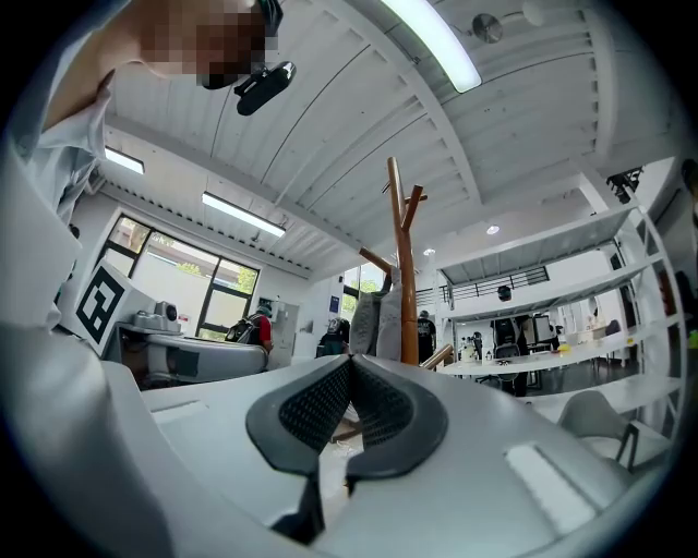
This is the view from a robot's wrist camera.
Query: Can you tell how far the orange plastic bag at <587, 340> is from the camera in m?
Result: I can't see the orange plastic bag here.
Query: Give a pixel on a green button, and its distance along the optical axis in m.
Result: I can't tell, because I don't see any green button.
